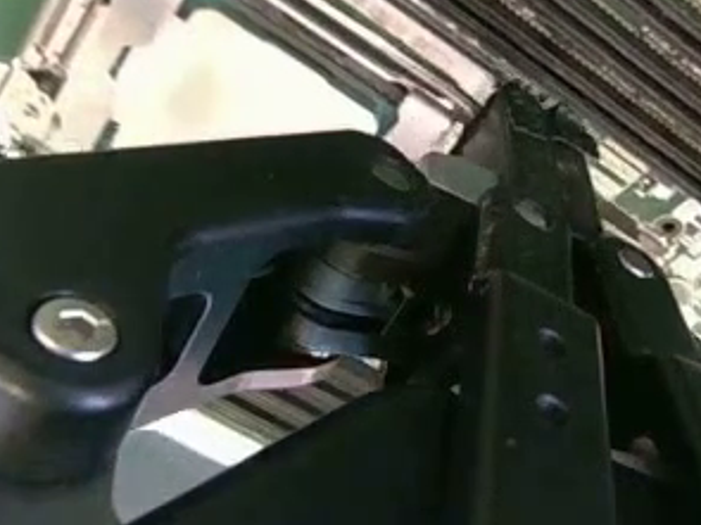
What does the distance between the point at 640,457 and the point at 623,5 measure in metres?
0.09

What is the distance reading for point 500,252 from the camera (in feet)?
0.36

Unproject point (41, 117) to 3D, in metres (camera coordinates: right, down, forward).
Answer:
(-0.059, -0.028, 0.187)

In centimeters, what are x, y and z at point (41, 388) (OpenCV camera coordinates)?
(-2.1, 0.9, 6.9)

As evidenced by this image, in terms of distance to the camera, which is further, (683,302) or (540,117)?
(683,302)

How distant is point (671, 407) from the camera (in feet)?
0.30

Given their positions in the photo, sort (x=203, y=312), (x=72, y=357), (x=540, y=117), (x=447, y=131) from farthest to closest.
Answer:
(x=447, y=131) → (x=540, y=117) → (x=203, y=312) → (x=72, y=357)

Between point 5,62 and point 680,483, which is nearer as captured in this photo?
point 680,483

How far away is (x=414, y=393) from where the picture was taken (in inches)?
3.41

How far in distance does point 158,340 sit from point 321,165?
36mm

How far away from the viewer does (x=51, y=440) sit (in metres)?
0.07

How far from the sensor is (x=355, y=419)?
0.266ft

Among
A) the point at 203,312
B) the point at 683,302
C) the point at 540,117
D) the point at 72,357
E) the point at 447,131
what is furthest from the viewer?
the point at 683,302

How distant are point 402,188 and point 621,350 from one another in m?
0.03

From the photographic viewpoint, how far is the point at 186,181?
9.4 centimetres

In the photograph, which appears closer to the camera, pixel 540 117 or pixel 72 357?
pixel 72 357

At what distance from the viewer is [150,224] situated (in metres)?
0.09

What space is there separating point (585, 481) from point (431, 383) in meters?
0.02

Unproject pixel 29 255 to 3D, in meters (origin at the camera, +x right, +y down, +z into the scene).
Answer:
(-0.025, -0.001, 0.078)

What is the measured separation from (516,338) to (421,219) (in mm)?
26

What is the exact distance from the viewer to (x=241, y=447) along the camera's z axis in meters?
0.25

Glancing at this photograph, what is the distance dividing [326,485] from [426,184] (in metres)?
0.05

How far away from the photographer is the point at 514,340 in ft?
0.29
